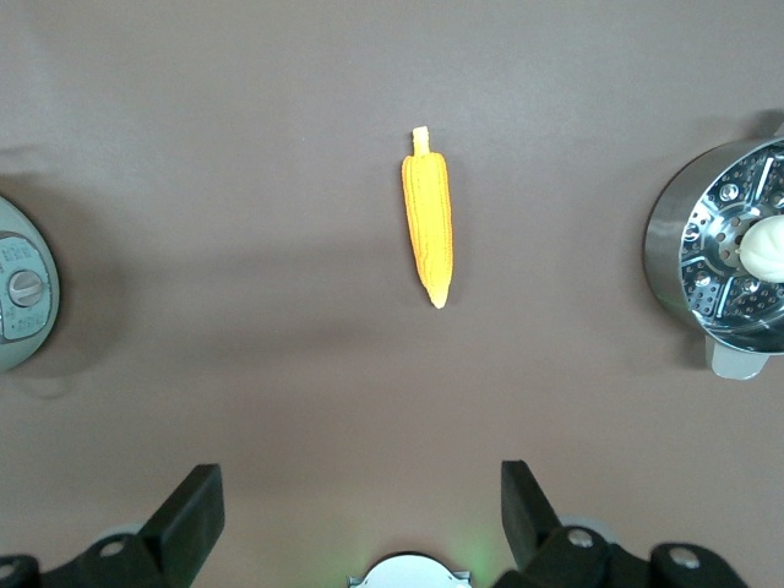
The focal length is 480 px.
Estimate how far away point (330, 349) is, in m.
0.619
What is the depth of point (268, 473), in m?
0.668
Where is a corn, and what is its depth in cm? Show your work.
Position in the image: (425, 183)
Edge pixels: (418, 128), (441, 308)
Size in the image = sqrt((441 - 418)^2 + (308 - 128)^2) = 181 px
Physical size: about 21.0 cm
Distance = focal length * physical size / size in the image = 480 * 21.0 / 181 = 55.7 cm
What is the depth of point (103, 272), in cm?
59.7
